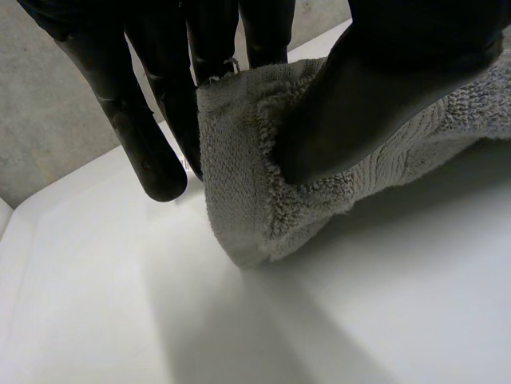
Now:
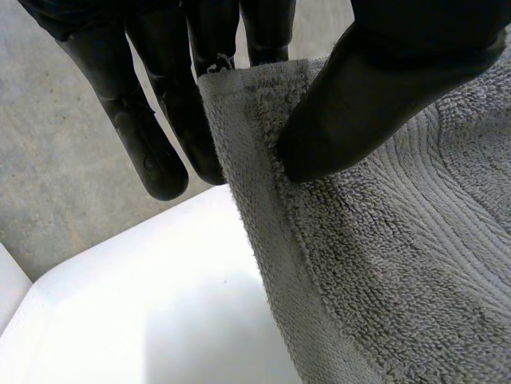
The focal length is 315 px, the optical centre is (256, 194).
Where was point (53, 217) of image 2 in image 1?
[21, 155]
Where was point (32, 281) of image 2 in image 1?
[13, 208]
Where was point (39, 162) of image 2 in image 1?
out of view
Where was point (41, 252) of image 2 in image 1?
[16, 185]
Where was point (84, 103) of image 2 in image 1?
[31, 53]
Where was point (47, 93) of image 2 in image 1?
out of view
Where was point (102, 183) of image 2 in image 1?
[60, 124]
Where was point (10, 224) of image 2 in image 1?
out of view
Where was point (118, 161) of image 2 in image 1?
[71, 104]
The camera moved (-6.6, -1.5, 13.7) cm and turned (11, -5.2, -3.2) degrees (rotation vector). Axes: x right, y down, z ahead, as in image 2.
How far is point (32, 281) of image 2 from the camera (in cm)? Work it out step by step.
Match in image 1: (13, 208)
Lens distortion: small
Corrected for the turn = (13, 208) rotated by (-11, 5.2, 3.2) degrees = (49, 255)
Disparity in y = 255 - 281 = -26 px
Pixels from centre = 255 - 194 = 61 px
Depth = (focal length * move down - pixels from centre * move ahead) / disparity = (315 * (-1.5) - 61 * 13.7) / (-26) = (-472.5 - 835.7) / (-26) = -1308.2 / (-26) = 50.3 cm
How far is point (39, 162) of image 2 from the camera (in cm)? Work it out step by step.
Match in image 1: out of view, so can't triangulate
Depth by eye ≈ 47.3 cm
